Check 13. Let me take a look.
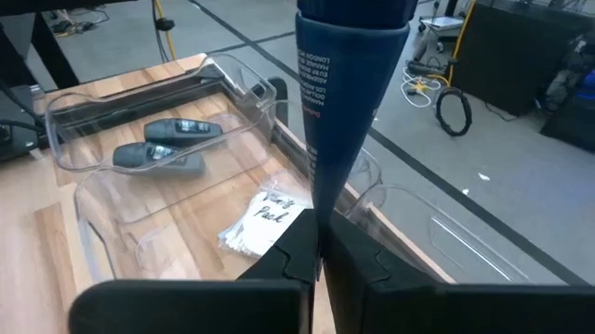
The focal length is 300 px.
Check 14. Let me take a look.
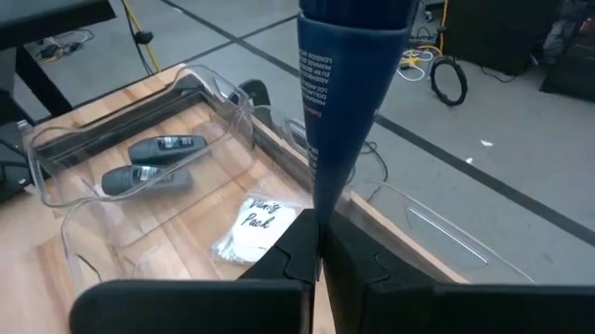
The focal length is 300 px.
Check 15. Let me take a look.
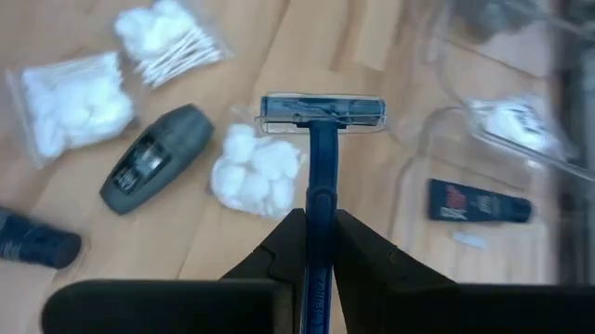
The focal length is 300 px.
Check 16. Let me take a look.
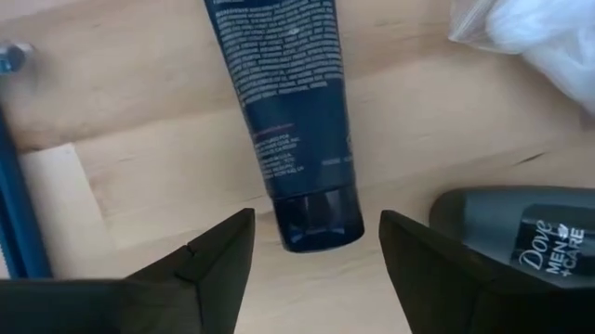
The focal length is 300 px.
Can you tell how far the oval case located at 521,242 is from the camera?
Approximately 9.8 cm

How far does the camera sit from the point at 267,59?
Approximately 9.3 cm

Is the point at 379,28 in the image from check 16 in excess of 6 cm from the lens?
Yep

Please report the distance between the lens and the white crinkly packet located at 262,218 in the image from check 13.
Approximately 33.7 cm

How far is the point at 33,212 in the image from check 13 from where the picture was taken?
Approximately 37.9 cm

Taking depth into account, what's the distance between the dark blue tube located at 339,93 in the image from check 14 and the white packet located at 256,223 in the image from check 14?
Approximately 28.8 cm

